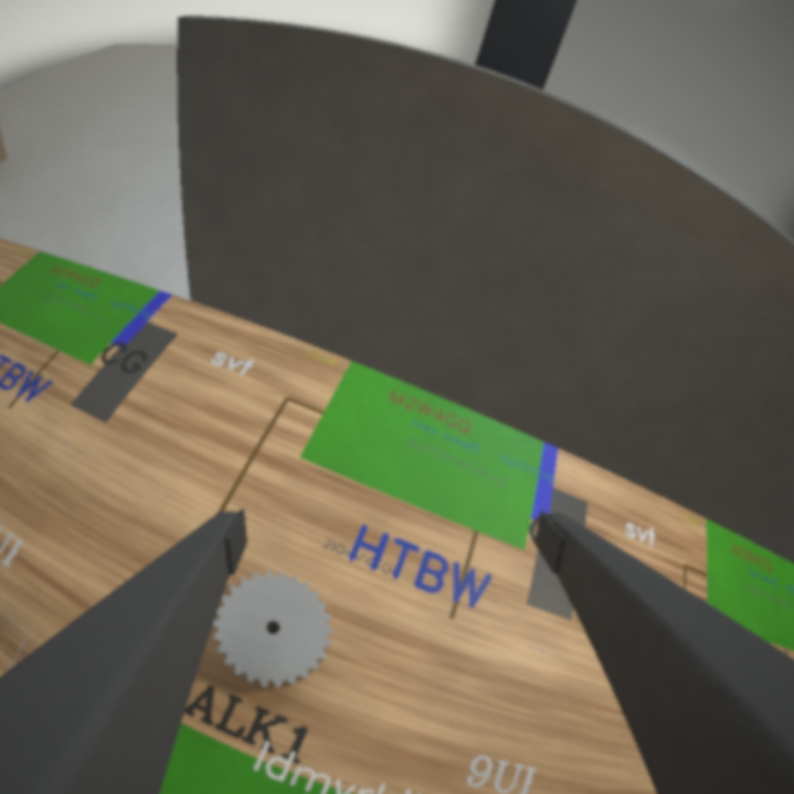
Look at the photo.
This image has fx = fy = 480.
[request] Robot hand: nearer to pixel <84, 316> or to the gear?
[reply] the gear
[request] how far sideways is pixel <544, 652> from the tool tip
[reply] right by 0.090 meters
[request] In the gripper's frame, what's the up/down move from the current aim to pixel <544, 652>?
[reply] down by 0.117 meters
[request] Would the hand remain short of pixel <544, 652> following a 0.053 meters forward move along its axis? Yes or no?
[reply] yes
